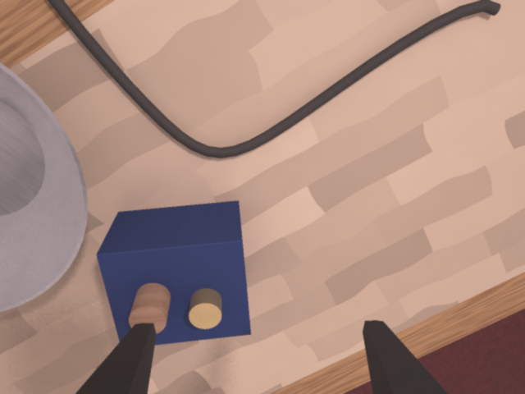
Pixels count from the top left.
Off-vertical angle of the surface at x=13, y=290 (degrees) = 30
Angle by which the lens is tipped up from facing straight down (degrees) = 25
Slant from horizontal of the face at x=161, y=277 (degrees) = 0
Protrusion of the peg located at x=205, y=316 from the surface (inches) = 0.5
